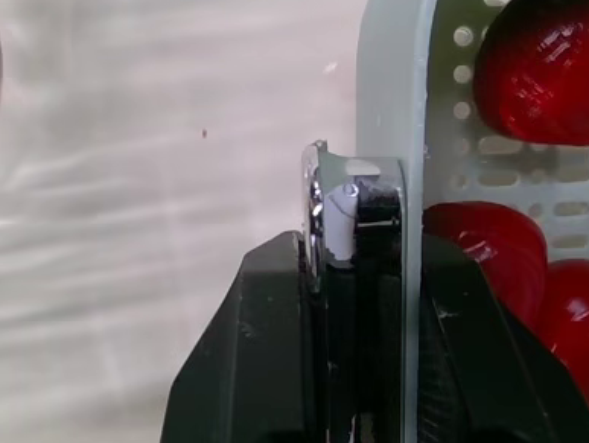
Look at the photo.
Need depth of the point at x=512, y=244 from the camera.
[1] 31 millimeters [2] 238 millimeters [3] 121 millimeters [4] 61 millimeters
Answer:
3
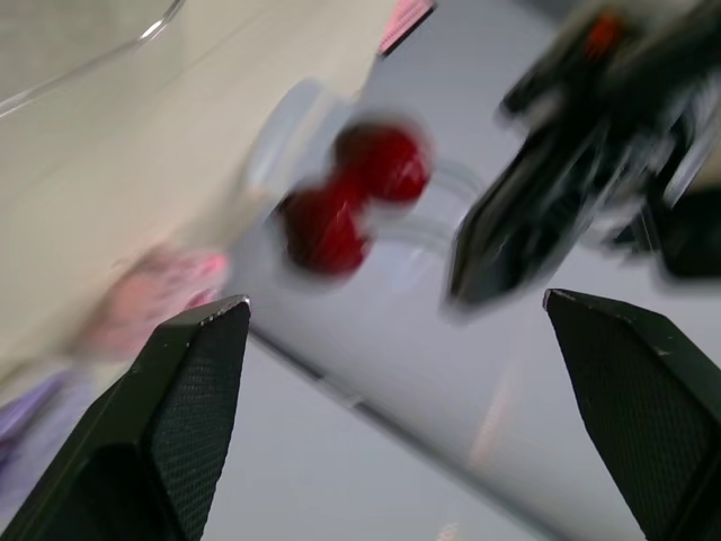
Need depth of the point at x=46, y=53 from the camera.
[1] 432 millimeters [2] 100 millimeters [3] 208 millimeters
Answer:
3
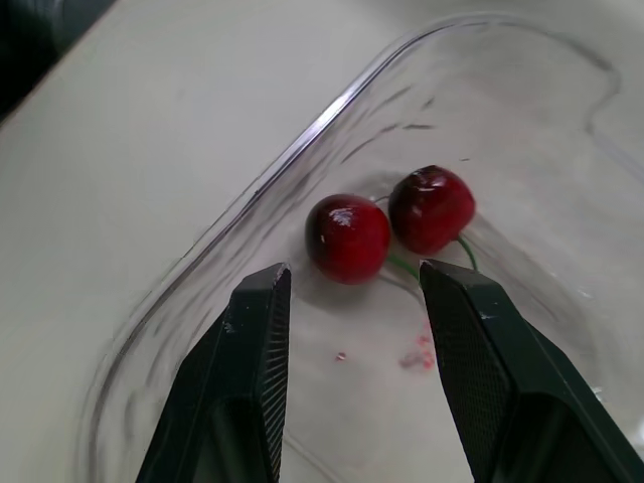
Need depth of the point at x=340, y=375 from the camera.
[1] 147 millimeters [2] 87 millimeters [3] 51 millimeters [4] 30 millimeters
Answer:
1
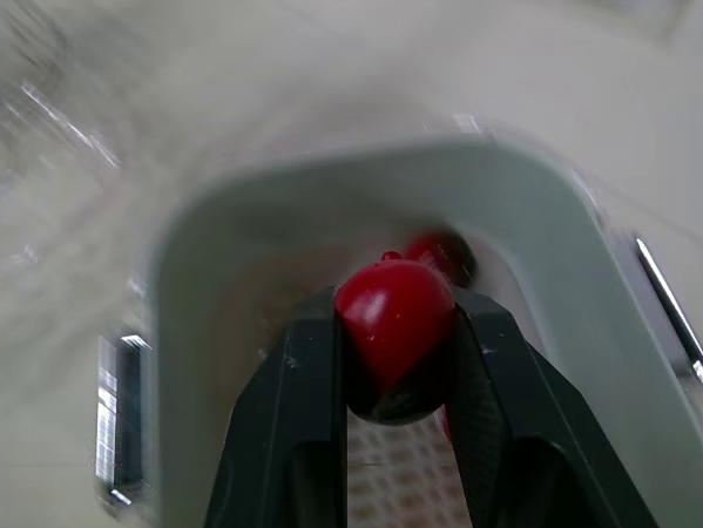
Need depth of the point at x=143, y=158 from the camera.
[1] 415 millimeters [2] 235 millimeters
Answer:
2
